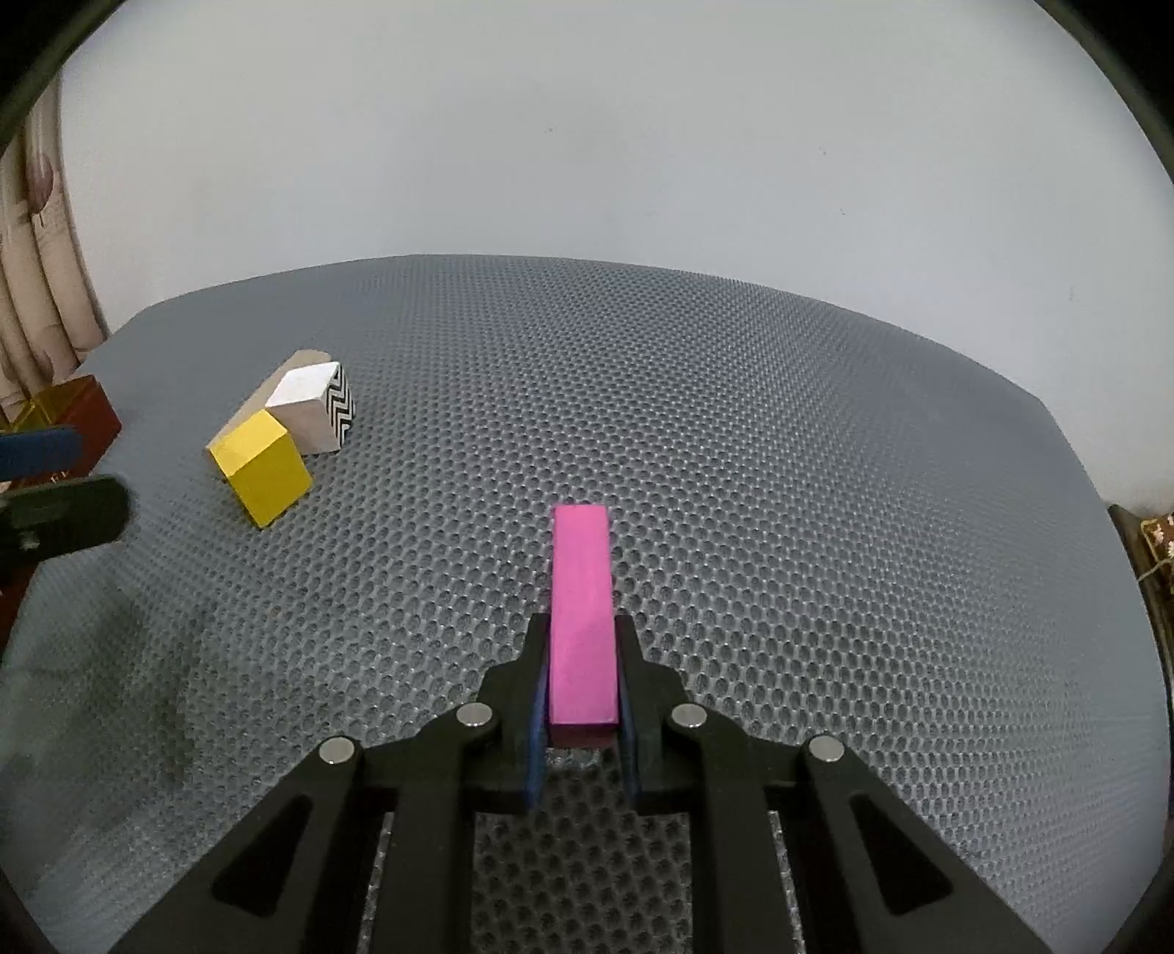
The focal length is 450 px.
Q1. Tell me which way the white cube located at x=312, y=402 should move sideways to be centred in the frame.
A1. right

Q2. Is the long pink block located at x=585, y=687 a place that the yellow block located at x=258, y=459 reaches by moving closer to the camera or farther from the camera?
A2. closer

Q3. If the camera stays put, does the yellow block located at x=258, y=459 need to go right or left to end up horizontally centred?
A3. right

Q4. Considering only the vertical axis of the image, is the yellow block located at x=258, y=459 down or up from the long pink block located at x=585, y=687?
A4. up

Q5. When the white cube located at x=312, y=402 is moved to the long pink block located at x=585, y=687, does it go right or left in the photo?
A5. right

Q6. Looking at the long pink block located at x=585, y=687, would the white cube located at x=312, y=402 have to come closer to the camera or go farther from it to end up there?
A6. closer

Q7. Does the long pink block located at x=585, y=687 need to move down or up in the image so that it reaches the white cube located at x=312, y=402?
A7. up

